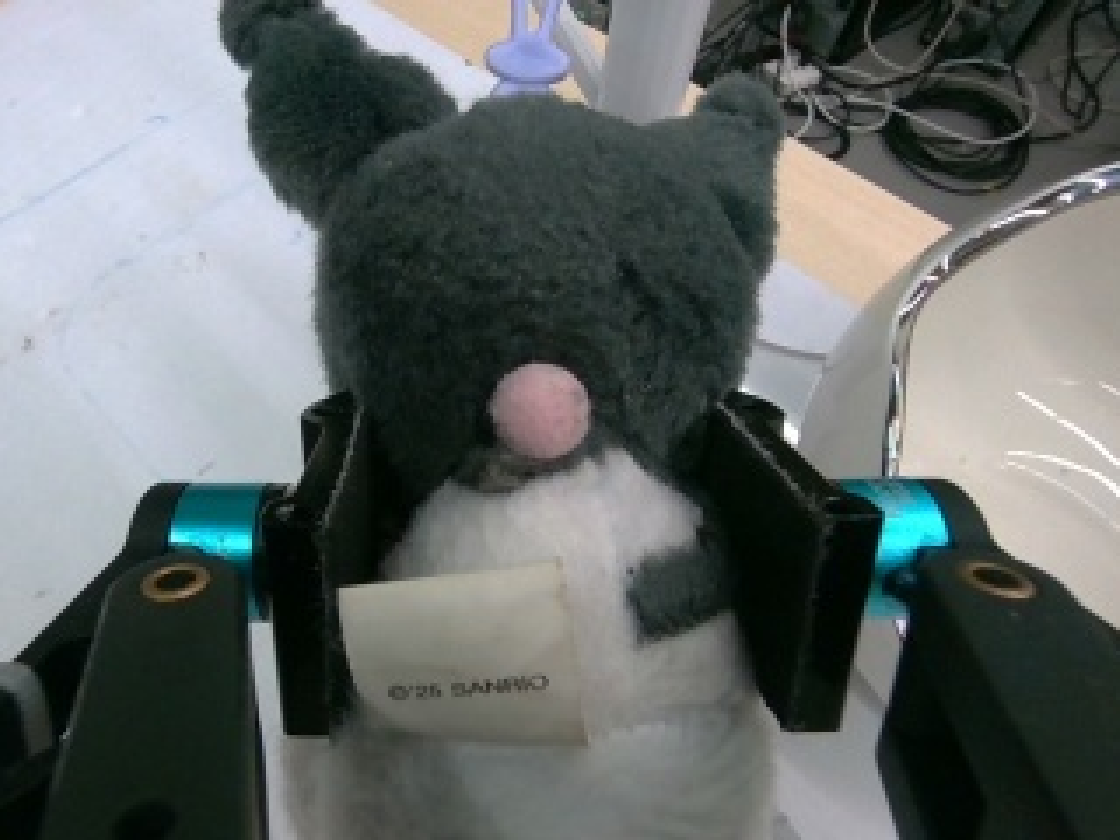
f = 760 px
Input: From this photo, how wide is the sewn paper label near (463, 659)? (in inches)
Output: 0.8 inches
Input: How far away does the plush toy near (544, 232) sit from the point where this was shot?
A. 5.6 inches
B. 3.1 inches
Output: B
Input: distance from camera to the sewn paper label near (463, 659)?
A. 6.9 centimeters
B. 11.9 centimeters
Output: A
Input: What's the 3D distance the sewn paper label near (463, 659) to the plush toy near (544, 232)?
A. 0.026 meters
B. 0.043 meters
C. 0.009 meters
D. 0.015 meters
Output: B
